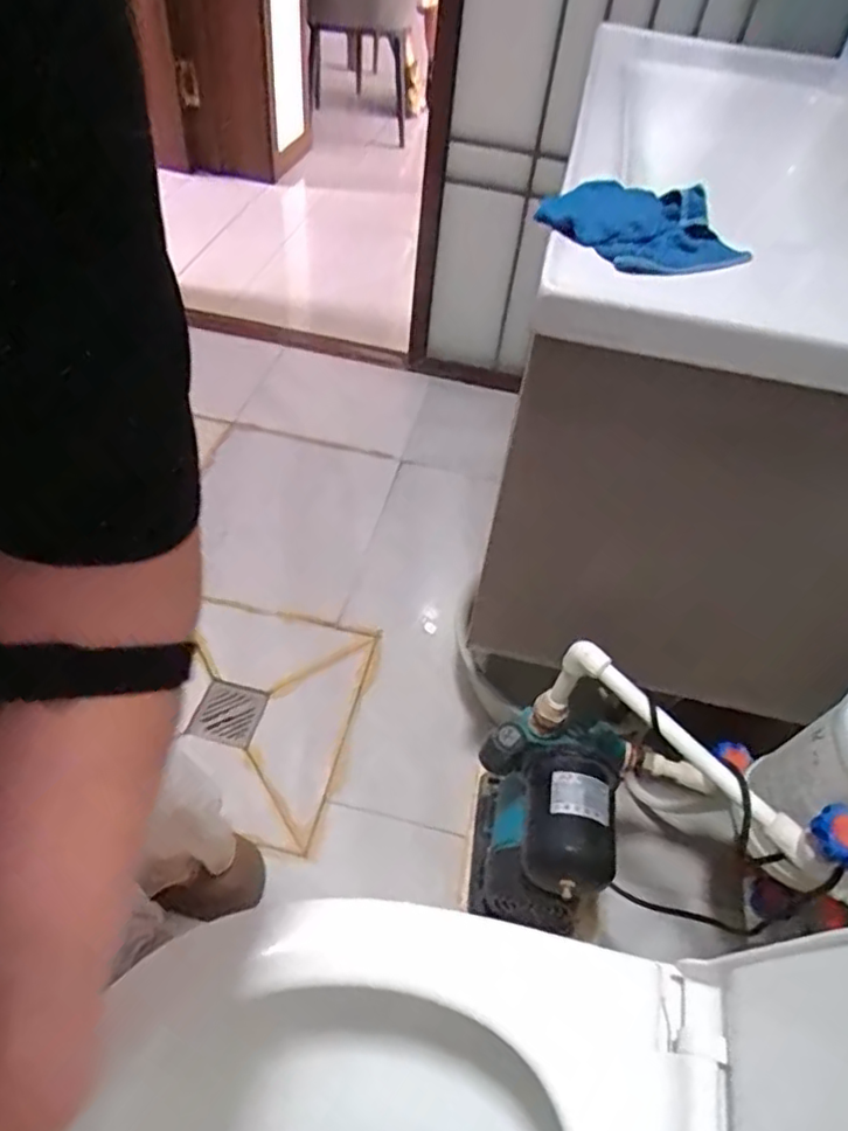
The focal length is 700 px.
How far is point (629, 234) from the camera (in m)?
0.586
